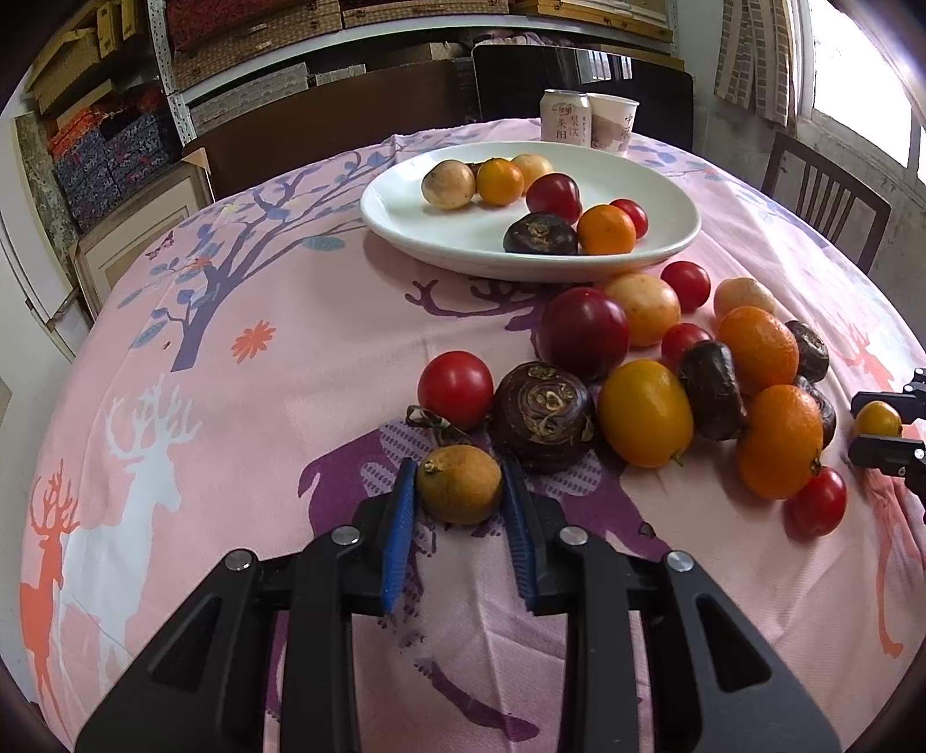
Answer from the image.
Query: Grasp planning: width of the small red tomato at column 455, row 385?
[1] 0.178 m
[2] 0.096 m
[3] 0.052 m
[4] 0.028 m
Result: [4] 0.028 m
Query: What's farther from the viewpoint: the orange fruit at column 763, row 346 or the white plate?
[1] the white plate
[2] the orange fruit
Result: [1] the white plate
Query: How far apart, point to point, are the white plate at column 470, row 231 and the small red tomato at column 455, row 385?
[1] 0.069 m
[2] 0.152 m
Result: [2] 0.152 m
